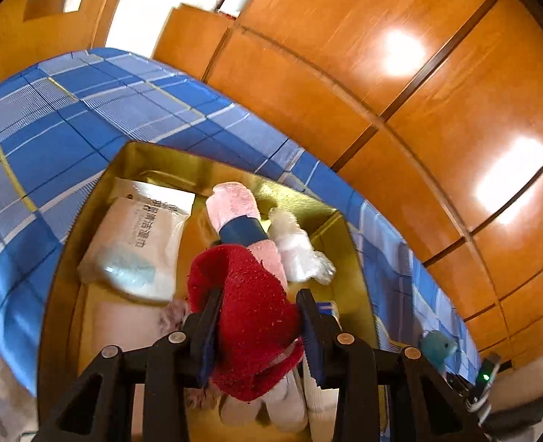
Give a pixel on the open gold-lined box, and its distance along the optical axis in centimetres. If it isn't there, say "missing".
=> (352, 249), 26 centimeters
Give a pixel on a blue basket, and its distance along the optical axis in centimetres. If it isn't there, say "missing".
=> missing
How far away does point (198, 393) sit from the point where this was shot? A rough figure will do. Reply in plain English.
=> I'd estimate 12 centimeters.
